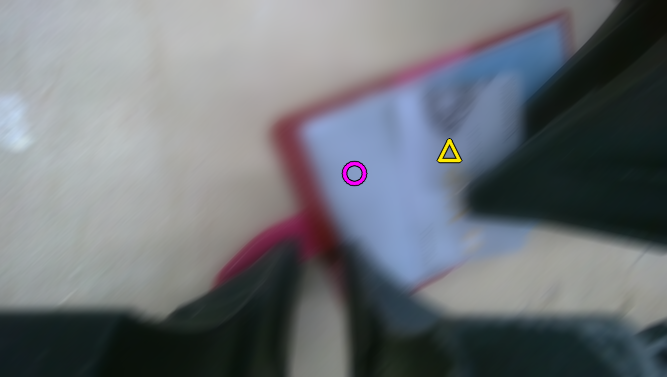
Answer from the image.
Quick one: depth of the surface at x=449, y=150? The surface at x=449, y=150 sits about 15.1cm away.
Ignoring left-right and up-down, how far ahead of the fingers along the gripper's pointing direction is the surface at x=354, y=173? About 2.5cm, forward only.
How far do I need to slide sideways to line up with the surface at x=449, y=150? From here, 5.8cm to the right.
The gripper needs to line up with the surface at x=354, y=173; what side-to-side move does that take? 1.5cm to the right to line up with the surface at x=354, y=173.
